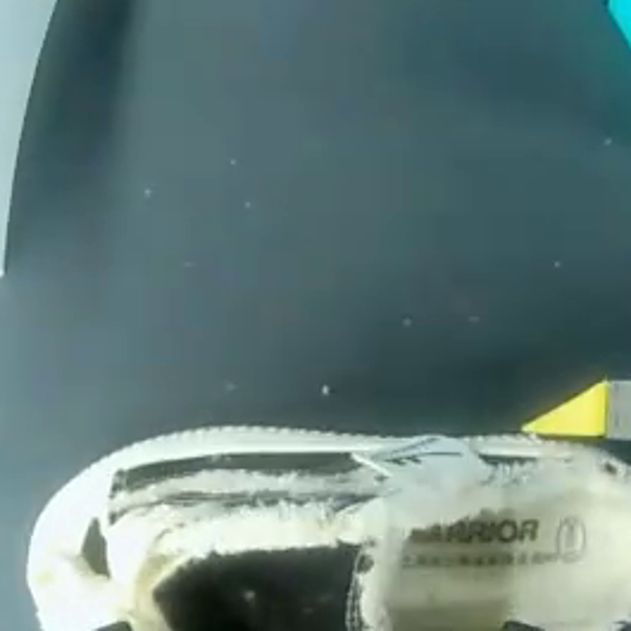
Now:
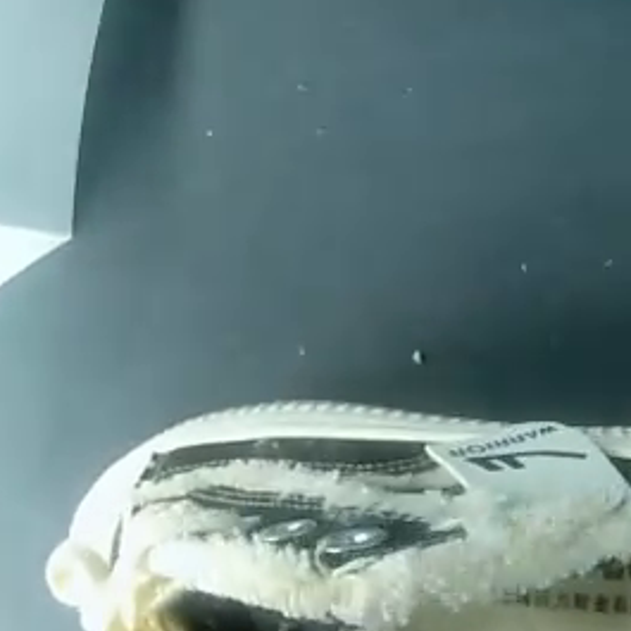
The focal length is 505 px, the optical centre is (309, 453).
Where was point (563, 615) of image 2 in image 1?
[452, 572]
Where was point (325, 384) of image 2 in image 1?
[243, 412]
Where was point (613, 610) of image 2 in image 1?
[488, 564]
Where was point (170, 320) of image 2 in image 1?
[101, 355]
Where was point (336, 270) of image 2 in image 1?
[255, 318]
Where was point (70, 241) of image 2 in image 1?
[0, 278]
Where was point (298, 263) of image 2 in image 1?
[222, 310]
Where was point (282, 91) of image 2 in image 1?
[212, 158]
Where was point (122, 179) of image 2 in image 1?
[54, 222]
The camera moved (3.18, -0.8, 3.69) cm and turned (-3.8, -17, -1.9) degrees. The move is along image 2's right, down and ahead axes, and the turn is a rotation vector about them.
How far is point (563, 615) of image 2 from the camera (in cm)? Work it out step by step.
Match in image 1: (452, 572)
Lens distortion: too large to triangulate
Estimated depth: about 11.5 cm
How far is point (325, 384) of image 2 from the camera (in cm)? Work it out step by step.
Match in image 1: (243, 412)
Lens distortion: small
Without the rotation = (243, 412) rotated by (3.8, 17, 1.9) degrees = (396, 378)
Disparity in x = 396 - 325 = 71 px
Pixels from centre = 396 - 309 = 87 px
Depth = (focal length * move right - pixels from centre * move ahead) / disparity = (505 * 3.18 - 87 * 3.69) / 71 = (1605.9 - 321.03) / 71 = 1284.87 / 71 = 18.1 cm
